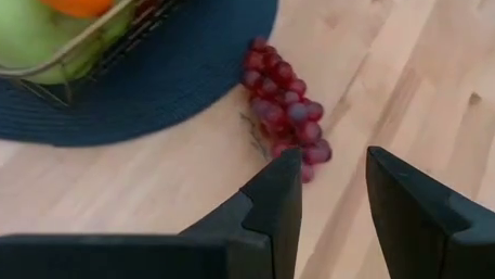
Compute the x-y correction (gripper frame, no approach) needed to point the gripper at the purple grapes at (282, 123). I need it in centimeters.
2.6 centimeters to the left, 5.6 centimeters down
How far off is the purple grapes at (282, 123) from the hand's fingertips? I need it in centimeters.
17.7 centimeters
